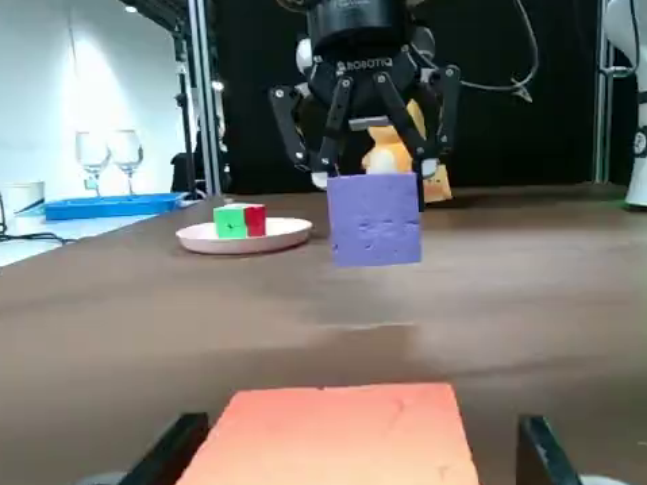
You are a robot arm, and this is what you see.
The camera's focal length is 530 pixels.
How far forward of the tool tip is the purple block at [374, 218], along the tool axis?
170mm
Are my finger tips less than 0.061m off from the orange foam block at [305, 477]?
yes
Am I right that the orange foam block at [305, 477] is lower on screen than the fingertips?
yes
